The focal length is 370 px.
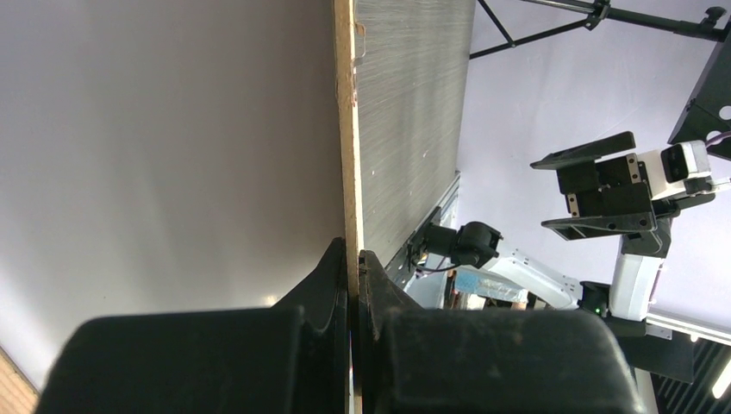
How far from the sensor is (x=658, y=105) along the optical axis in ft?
2.602

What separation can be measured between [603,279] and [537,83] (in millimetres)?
586

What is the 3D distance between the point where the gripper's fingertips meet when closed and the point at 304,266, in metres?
0.250

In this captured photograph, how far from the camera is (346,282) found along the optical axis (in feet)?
0.353

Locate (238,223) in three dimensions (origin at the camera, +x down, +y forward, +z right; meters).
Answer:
(0.013, 0.292, -0.100)

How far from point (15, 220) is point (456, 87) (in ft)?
2.614

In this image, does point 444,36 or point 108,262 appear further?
point 444,36

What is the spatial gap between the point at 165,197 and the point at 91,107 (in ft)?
0.213

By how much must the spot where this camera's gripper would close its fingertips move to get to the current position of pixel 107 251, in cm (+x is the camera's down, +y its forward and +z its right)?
(0.6, 5.5, -14.0)

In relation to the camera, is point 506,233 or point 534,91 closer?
point 534,91

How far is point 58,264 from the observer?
0.602ft

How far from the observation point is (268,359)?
0.111ft

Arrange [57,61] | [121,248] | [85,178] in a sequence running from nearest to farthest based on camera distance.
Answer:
[57,61] < [85,178] < [121,248]

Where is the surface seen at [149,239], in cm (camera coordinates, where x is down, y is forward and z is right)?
(1.9, 22.6, -13.2)

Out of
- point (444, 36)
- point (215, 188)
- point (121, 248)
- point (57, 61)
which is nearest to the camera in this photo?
point (57, 61)

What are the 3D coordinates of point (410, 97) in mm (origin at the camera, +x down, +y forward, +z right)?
(-172, 577, 70)

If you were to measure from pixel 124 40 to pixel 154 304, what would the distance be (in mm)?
156

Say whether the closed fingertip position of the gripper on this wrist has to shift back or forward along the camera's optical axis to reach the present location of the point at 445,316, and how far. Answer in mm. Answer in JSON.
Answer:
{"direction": "back", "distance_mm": 114}

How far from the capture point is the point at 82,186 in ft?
0.608

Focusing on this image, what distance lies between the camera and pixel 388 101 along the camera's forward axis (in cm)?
50.5

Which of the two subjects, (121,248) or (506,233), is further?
(506,233)

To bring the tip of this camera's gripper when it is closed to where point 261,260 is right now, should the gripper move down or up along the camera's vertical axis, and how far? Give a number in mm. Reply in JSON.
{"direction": "down", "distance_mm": 27}

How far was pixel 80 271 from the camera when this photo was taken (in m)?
0.193

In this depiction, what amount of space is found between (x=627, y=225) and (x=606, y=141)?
11.1 cm

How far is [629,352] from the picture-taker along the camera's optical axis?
0.105 feet

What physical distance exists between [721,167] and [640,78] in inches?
10.25

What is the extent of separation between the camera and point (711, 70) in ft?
1.962
